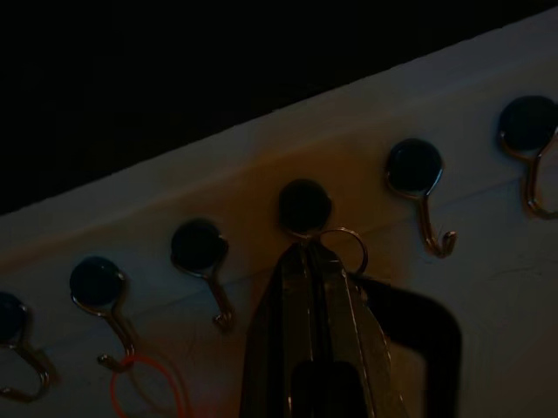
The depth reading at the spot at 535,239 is 0.13 m.
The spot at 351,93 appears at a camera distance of 0.12 m.
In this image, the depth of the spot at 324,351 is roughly 0.07 m.
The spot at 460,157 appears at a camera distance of 0.12 m.
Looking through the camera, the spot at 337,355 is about 0.07 m away.
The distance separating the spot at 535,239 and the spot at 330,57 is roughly 0.10 m.
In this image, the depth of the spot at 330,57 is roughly 0.12 m.
